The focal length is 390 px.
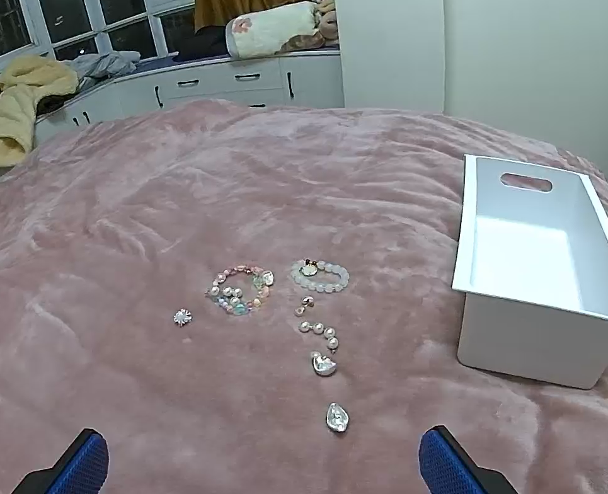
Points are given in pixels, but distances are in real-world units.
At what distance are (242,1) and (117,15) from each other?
1.14 metres

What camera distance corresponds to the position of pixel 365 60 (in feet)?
4.29

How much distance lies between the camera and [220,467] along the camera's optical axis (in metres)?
0.29

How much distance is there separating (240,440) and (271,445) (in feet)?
0.09

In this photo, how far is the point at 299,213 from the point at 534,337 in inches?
14.77

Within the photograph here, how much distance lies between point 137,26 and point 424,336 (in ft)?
9.71

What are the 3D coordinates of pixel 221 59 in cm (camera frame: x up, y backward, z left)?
(97.8, -179.0, 38.5)

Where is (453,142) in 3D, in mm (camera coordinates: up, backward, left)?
(217, -718, -298)

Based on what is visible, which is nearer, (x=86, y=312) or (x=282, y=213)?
(x=86, y=312)

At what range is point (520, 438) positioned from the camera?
10.50 inches

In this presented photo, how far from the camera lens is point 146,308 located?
435mm

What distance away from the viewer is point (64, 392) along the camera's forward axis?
340 millimetres

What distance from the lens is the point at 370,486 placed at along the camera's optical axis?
262mm

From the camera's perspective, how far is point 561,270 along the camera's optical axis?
0.43m

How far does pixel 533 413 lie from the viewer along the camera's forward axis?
28.4 centimetres

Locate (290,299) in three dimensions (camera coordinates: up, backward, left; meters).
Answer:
(-0.060, -0.443, 0.015)

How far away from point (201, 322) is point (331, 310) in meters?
0.15

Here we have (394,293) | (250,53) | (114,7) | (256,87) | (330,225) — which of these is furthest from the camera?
(114,7)

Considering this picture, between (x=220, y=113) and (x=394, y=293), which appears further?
(x=220, y=113)

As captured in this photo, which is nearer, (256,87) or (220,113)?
(220,113)

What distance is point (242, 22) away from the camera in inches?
64.42

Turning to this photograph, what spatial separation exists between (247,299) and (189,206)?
0.24 m

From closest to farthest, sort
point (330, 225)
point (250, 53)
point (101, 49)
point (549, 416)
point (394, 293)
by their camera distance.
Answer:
point (549, 416), point (394, 293), point (330, 225), point (250, 53), point (101, 49)
